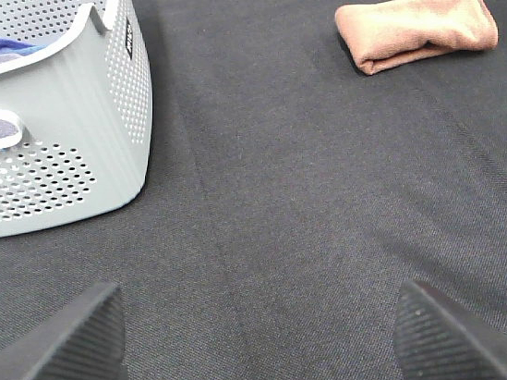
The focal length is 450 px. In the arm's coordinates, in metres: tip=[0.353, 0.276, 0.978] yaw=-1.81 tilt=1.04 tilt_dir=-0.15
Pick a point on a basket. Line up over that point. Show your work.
Basket: pixel (49, 130)
Where the gripper would land: below the image
Offset right in the image ≈ -0.181 m
Offset up in the image ≈ 0.213 m
Image right, in the arm's axes = (cos(yaw), sin(yaw)) = (cos(-1.81), sin(-1.81)) = (-0.237, -0.972)
Image up, in the arm's axes = (-sin(yaw), cos(yaw)) = (0.972, -0.237)
Move = offset right · image right + offset up · image up = -0.181 · (-0.237, -0.972) + 0.213 · (0.972, -0.237) = (0.250, 0.125) m
Goal = tip + move = (0.353, 0.276) + (0.250, 0.125) = (0.603, 0.401) m
Distance to move = √(0.250² + 0.125²) = 0.280 m
Lined up before the move (within 0.02 m)? 0.280 ≥ 0.02, so no
